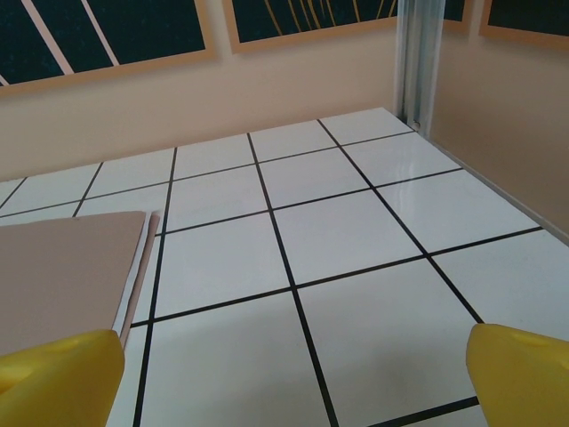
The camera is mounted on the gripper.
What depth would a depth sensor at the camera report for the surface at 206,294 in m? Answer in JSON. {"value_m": 0.252}
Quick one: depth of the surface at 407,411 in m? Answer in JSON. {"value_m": 0.171}
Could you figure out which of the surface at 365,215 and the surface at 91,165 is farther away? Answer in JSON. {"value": "surface at 91,165"}
